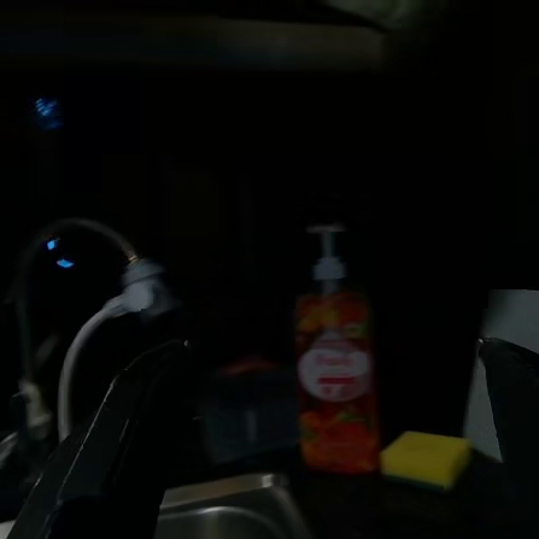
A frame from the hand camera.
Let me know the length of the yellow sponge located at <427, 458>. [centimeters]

That's around 8.9cm.

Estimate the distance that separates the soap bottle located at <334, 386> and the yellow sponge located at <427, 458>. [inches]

Estimated: 4.6in.

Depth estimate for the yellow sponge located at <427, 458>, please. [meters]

Maybe 0.486m.

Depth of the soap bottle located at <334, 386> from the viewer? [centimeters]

Around 50.2cm.

